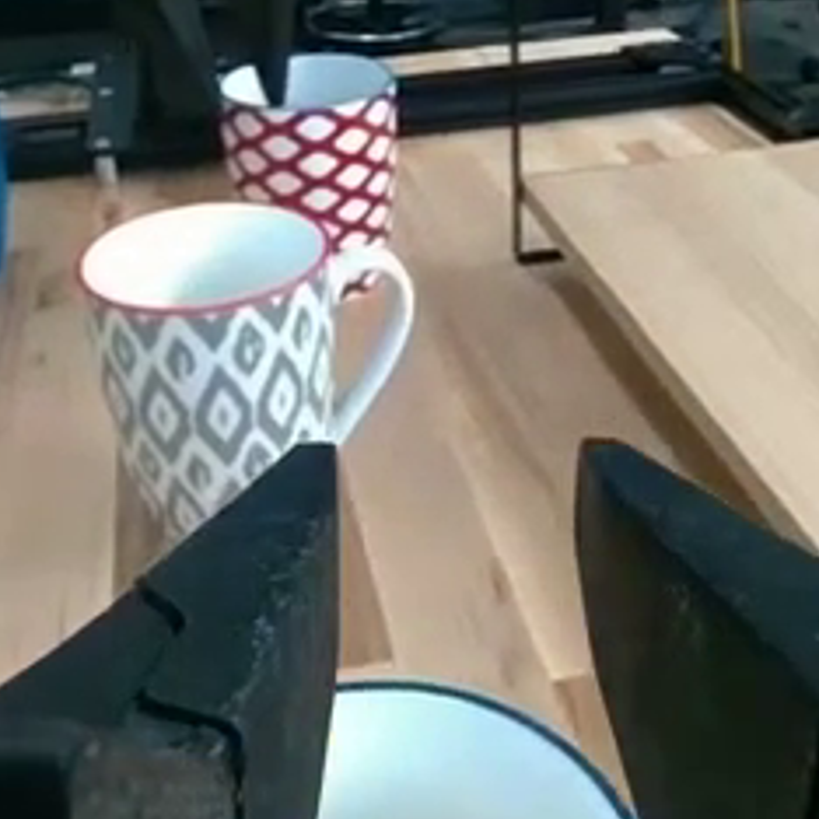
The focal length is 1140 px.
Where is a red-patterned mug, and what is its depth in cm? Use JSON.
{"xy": [316, 145], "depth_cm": 50.6}
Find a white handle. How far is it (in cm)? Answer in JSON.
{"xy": [355, 260], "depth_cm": 38.6}
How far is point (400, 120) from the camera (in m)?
0.76
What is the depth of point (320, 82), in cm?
55.3
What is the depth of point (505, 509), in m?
0.41
